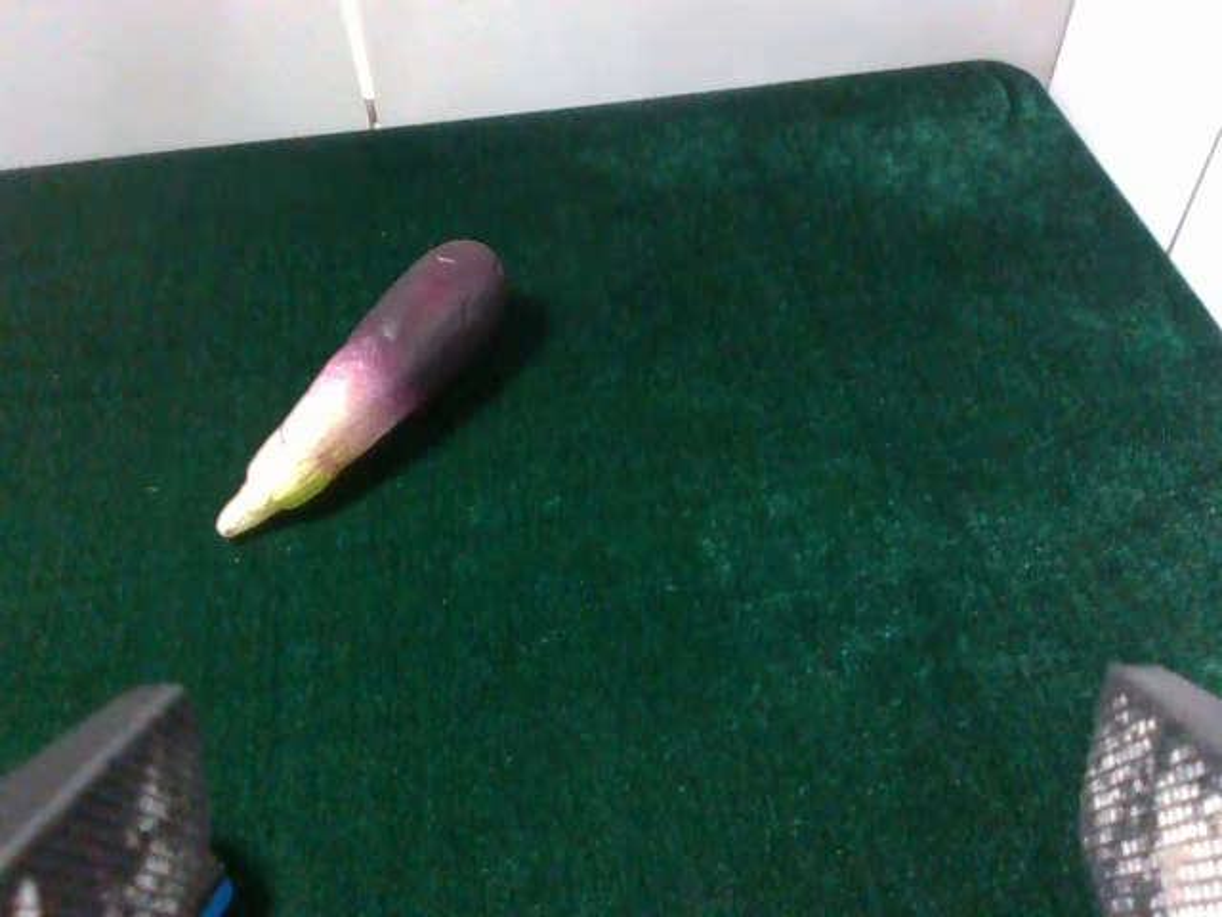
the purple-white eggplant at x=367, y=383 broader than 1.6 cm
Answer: yes
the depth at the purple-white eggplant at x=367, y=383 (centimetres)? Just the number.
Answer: 48.0
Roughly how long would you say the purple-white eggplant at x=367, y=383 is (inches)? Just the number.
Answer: 6.5
